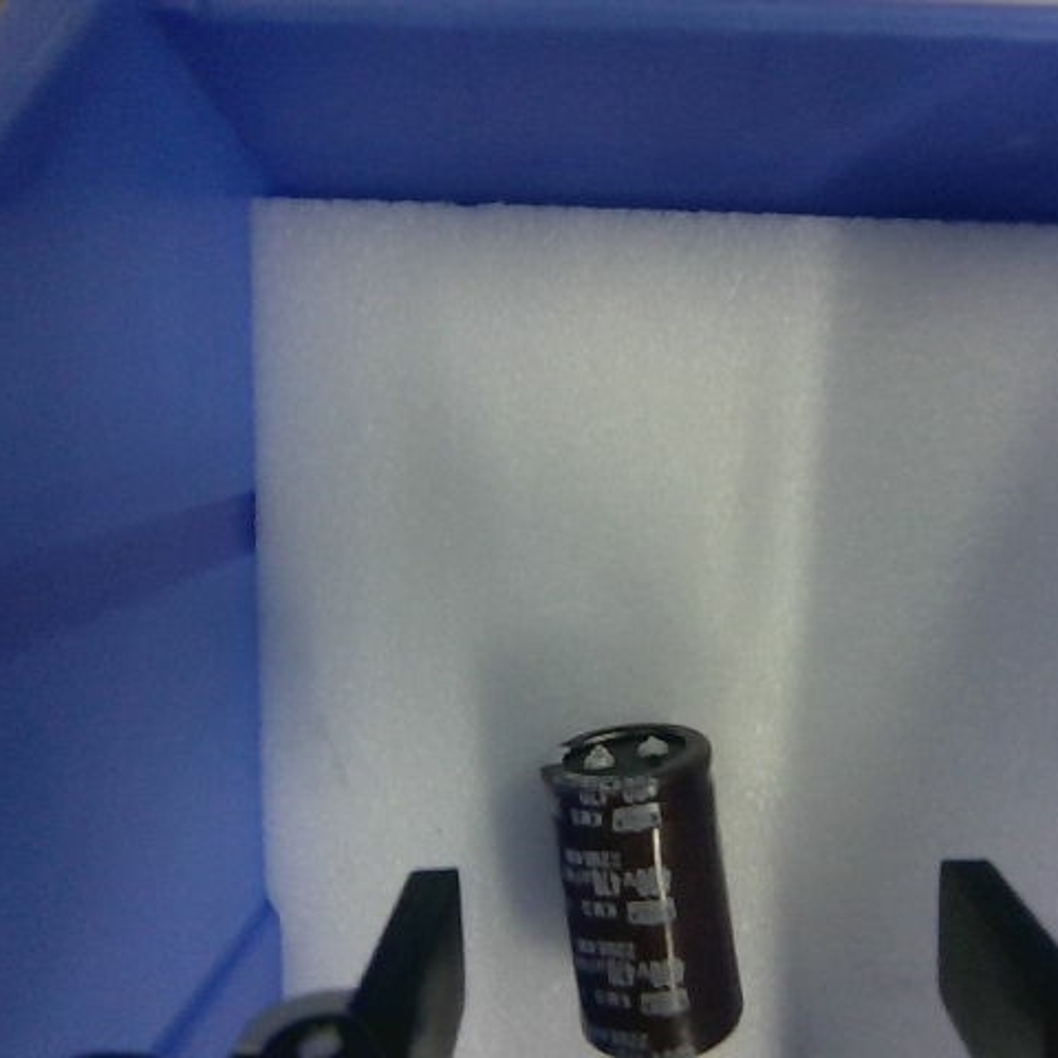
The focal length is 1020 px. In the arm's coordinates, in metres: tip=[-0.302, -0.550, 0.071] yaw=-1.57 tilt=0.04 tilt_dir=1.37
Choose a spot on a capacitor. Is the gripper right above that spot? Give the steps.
Capacitor: pixel (631, 787)
Where the gripper would land: (691, 837)
Error right in the picture ≈ -0.011 m
Error up in the picture ≈ 0.011 m
Picture right, in the arm's axes = (cos(yaw), sin(yaw)) = (cos(-1.57), sin(-1.57)) = (0.001, -1.000)
Picture up, in the arm's axes = (-sin(yaw), cos(yaw)) = (1.000, 0.001)
Move = error right × picture right + error up × picture up = -0.011 × (0.001, -1.000) + 0.011 × (1.000, 0.001) = (0.011, 0.011) m
New position = tip + move = (-0.302, -0.550) + (0.011, 0.011) = (-0.291, -0.539) m
Length of the move = √(0.011² + 0.011²) = 0.016 m
Lined up (within 0.02 m)? 0.016 < 0.02, so yes
